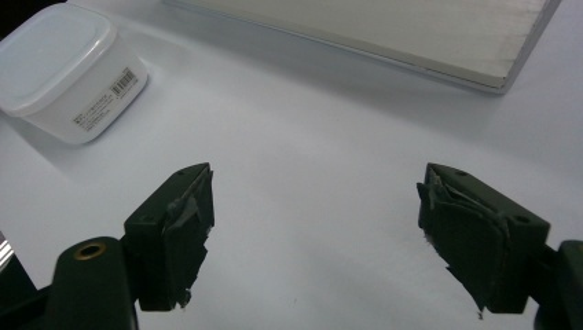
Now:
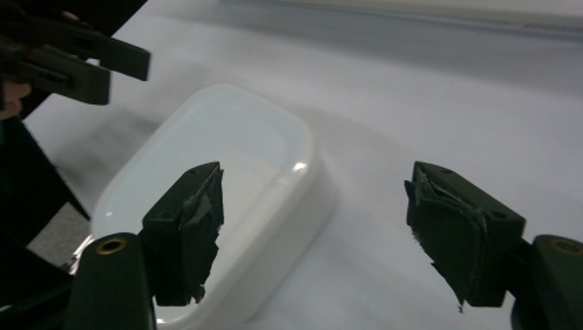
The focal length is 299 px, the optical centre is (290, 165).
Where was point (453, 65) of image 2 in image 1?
[368, 98]
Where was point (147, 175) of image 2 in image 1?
[67, 184]
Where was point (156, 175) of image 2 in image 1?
[76, 184]
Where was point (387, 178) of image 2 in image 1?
[299, 202]
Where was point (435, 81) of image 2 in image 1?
[351, 112]
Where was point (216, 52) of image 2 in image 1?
[152, 58]
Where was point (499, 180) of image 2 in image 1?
[392, 210]
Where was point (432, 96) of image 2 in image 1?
[347, 126]
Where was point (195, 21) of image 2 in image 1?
[134, 20]
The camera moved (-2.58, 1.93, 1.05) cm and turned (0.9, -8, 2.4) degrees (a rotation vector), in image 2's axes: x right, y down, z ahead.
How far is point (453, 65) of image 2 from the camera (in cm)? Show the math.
Same point in image 1: (368, 98)
Lens distortion: small
With the camera's turn undone = (368, 98) rotated by (-0.9, 8, -2.4) degrees = (411, 96)
Disparity in x = 411 - 453 = -42 px
Pixels from centre = 411 - 290 = 121 px
Depth = (focal length × move right - pixels from centre × move ahead) / disparity = (299 × (-2.58) - 121 × 1.05) / (-42) = (-771.42 - 127.05) / (-42) = -898.47 / (-42) = 21.4 cm
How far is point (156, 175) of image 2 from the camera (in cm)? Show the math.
Same point in image 1: (76, 184)
Lens distortion: small
With the camera's turn undone = (76, 184) rotated by (-0.9, 8, -2.4) degrees = (134, 194)
Disparity in x = 134 - 156 = -22 px
Pixels from centre = 134 - 290 = -156 px
Depth = (focal length × move right - pixels from centre × move ahead) / disparity = (299 × (-2.58) - (-156) × 1.05) / (-22) = (-771.42 - (-163.8)) / (-22) = -607.62 / (-22) = 27.6 cm
